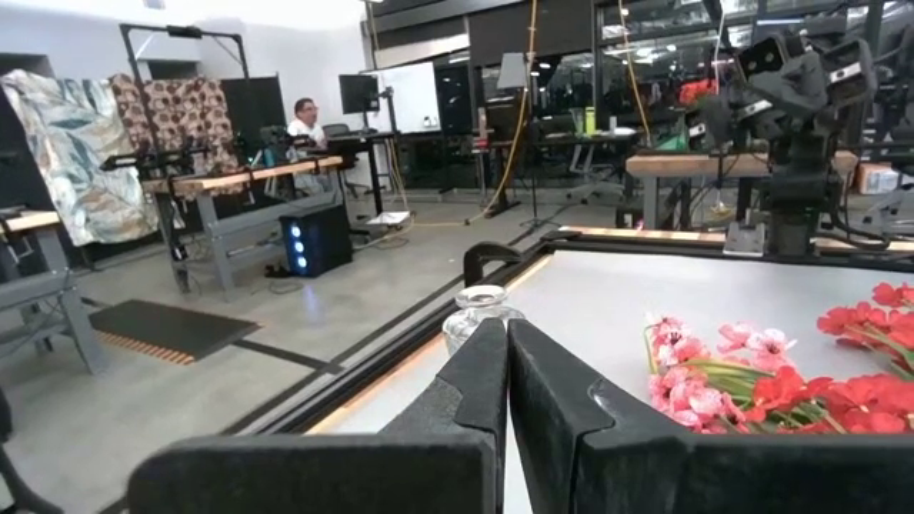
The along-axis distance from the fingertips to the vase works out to 0.262 m.
